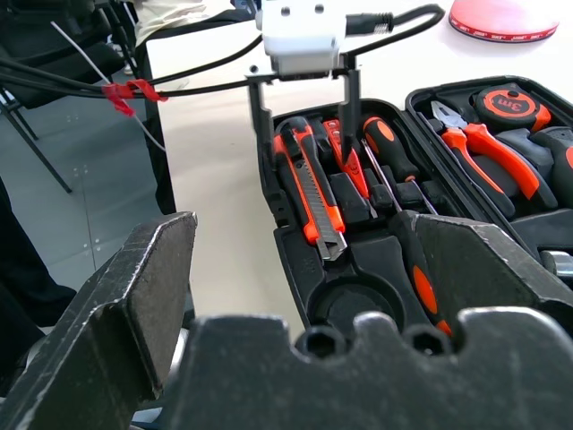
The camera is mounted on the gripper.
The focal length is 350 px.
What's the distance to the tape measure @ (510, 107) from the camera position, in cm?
32.4cm

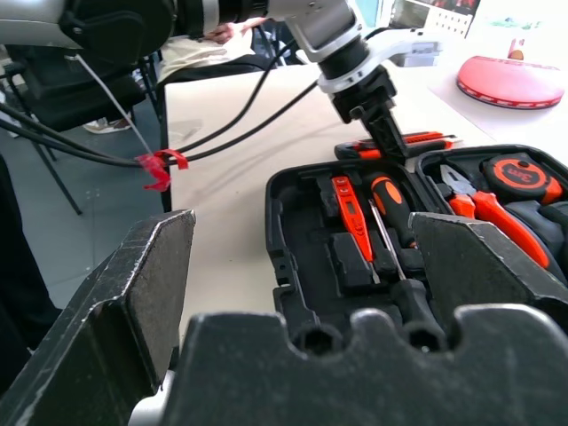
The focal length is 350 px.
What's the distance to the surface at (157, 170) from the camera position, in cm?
36.3cm

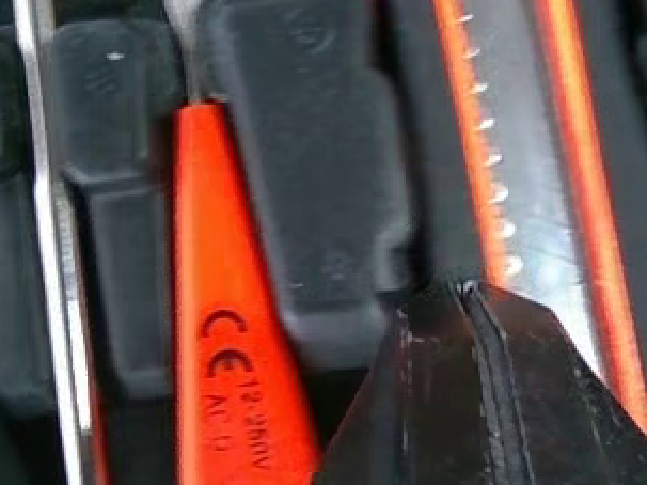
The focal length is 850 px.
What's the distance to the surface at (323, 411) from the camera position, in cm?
10.3cm

